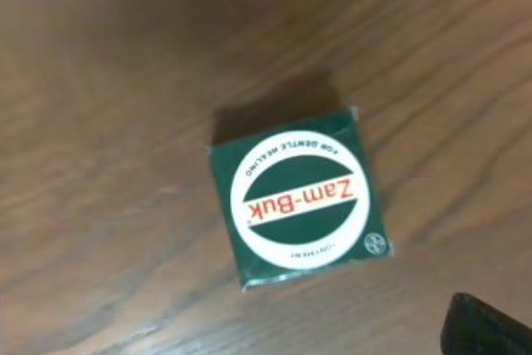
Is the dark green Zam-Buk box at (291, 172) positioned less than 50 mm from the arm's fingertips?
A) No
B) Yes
A)
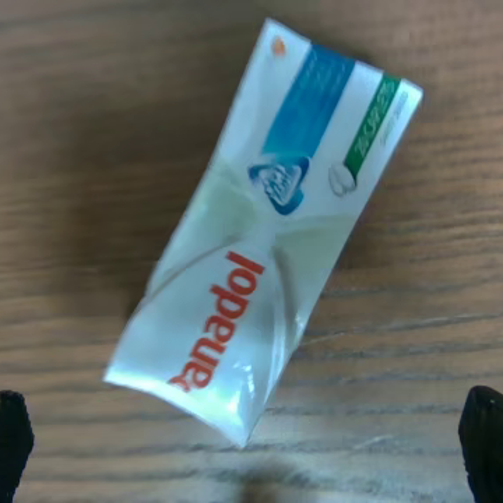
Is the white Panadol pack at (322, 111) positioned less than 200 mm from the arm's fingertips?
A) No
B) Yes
B)
